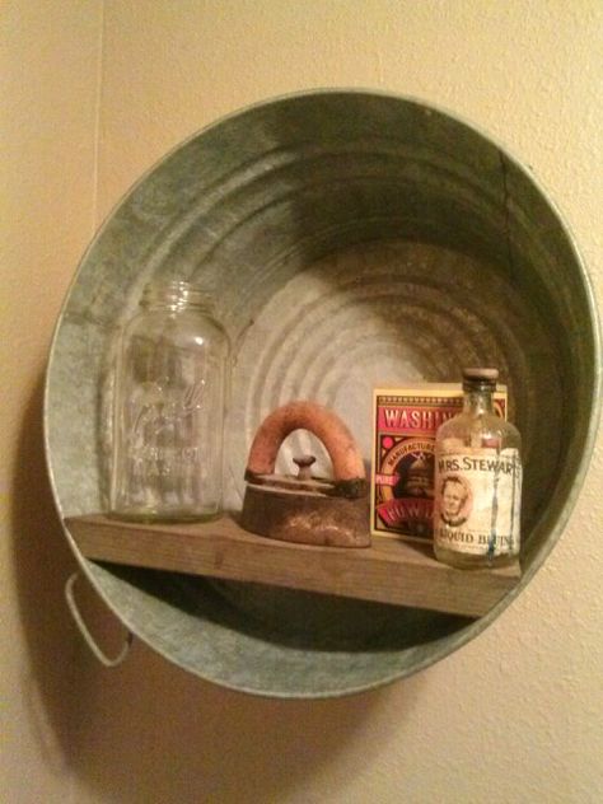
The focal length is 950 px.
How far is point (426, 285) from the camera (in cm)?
102.7
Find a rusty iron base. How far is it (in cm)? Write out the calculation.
Location: (305, 517)
Edge pixels: (243, 508), (368, 527)
Apparent span = √((368 - 243)² + (527 - 508)²) = 126 px
Actual span ≈ 11.6 cm
Distance from the camera = focal length × actual span / apparent span = 950 × 11.6 / 126 = 87.5 cm
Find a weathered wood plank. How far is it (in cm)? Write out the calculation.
Location: (294, 561)
Edge pixels: (69, 531), (512, 588)
Apparent span = √((512 - 69)² + (588 - 531)²) = 447 px
Actual span ≈ 39.4 cm
Distance from the camera = focal length × actual span / apparent span = 950 × 39.4 / 447 = 83.7 cm
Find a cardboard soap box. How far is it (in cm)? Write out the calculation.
Location: (410, 454)
Edge pixels: (387, 534), (430, 383)
Apparent span = √((430 - 387)² + (534 - 383)²) = 157 px
Actual span ≈ 15.2 cm
Distance from the camera = focal length × actual span / apparent span = 950 × 15.2 / 157 = 92.0 cm
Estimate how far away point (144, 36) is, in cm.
117.7
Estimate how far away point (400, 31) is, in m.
1.042
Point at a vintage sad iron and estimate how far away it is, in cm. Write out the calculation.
Location: (304, 490)
Edge pixels: (279, 407), (332, 546)
Apparent span = √((332 - 279)² + (546 - 407)²) = 149 px
Actual span ≈ 13.8 cm
Distance from the camera = focal length × actual span / apparent span = 950 × 13.8 / 149 = 88.0 cm
